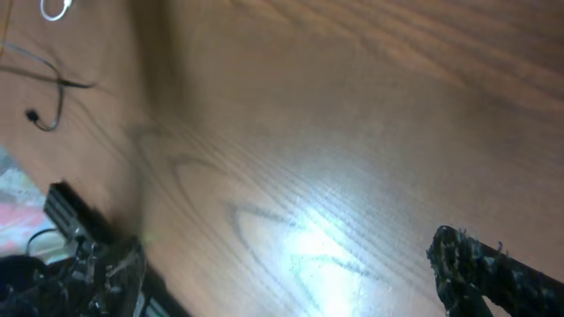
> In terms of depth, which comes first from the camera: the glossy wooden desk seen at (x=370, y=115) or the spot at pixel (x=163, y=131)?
the glossy wooden desk seen at (x=370, y=115)
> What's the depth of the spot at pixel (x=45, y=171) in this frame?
about 555 mm
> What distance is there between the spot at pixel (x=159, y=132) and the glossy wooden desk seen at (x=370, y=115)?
about 287 mm
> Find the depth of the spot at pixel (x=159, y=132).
about 401 mm
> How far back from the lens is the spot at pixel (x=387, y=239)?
about 262 mm
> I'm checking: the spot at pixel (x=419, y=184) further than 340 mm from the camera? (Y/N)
N
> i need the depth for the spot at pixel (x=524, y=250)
about 216 mm
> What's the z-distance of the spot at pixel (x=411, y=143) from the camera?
about 251 mm
